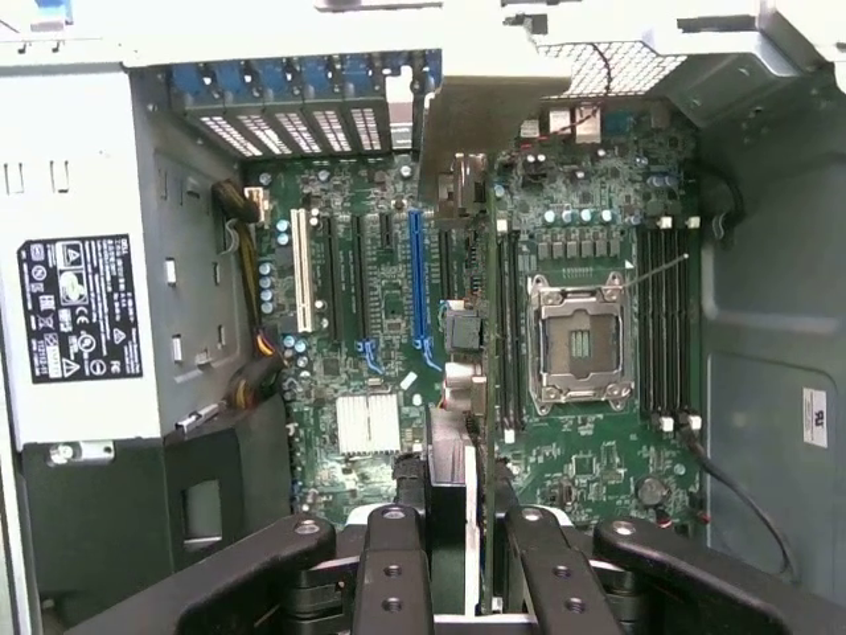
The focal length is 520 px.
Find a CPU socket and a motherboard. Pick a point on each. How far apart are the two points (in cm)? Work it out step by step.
CPU socket: at (579, 343), depth ≈ 37.9 cm
Motherboard: at (384, 296), depth ≈ 37.6 cm
Offset in the image plane ≈ 14.6 cm
Depth offset = 37.9 − 37.6 = 0.3 cm
Distance = √(offset in the image plane² + depth offset²) = √(14.6² + 0.3²) = 14.6 cm
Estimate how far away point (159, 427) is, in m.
0.236
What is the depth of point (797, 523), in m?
0.294
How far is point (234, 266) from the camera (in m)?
0.349
